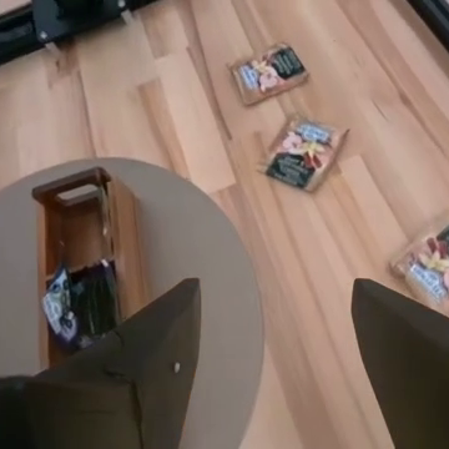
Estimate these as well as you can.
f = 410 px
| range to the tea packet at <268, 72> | 44.5 cm |
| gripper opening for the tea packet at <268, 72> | 7.3 cm |
